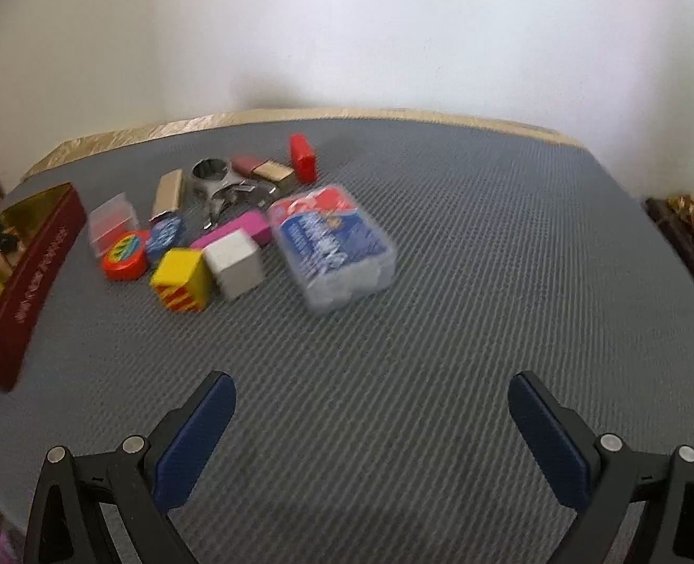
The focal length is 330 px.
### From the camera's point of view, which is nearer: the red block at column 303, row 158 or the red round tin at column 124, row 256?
The red round tin.

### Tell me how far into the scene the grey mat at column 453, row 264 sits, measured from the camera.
9.0 inches.

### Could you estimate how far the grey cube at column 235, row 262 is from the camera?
7.6 inches.

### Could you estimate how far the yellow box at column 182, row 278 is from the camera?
7.2 inches.

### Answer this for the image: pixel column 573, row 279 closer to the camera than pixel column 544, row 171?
Yes.

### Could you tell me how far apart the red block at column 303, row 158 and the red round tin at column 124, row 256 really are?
6.9 inches.

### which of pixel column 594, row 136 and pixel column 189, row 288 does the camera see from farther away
Pixel column 594, row 136.

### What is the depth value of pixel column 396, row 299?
8.3 inches.

